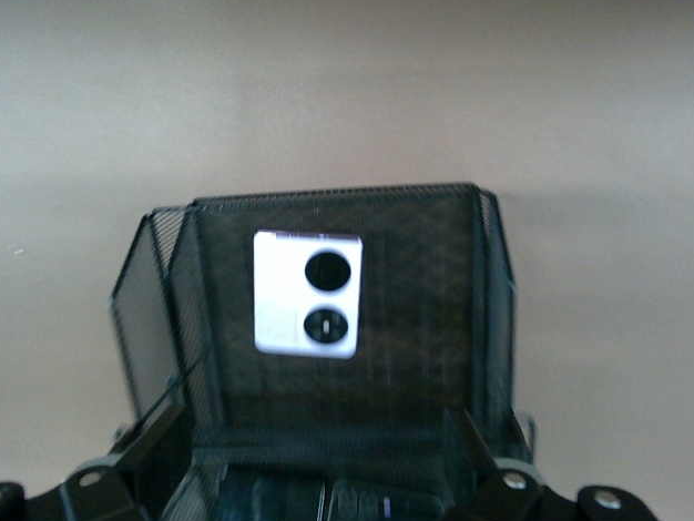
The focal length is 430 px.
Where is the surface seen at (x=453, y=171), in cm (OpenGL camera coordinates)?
(8.7, 7.3, -35.0)

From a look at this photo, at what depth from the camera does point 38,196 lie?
385 mm

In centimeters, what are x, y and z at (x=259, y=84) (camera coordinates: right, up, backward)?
(-7.0, 14.2, -34.6)

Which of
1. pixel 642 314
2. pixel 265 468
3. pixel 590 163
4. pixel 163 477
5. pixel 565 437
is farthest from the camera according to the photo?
pixel 565 437

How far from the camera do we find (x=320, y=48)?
0.336 meters

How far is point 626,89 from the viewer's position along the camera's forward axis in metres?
0.326

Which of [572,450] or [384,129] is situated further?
[572,450]

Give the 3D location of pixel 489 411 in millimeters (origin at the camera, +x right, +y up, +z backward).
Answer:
(105, -111, -313)

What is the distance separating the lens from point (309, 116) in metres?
0.349

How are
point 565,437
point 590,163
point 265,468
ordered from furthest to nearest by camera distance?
1. point 565,437
2. point 590,163
3. point 265,468

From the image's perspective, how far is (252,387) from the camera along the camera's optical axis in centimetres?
41.3

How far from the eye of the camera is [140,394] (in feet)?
0.936

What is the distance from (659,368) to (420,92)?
0.319m

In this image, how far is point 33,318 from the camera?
16.38 inches

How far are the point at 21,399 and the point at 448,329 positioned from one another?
43.8 centimetres

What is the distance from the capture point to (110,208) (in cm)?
38.2

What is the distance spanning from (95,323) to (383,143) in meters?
0.319

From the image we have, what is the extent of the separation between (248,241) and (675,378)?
1.306 feet

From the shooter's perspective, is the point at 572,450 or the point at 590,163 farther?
the point at 572,450

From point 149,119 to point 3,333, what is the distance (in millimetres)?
266

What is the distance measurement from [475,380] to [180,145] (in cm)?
33.0

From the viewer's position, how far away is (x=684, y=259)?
0.352 meters

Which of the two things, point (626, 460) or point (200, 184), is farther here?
point (626, 460)
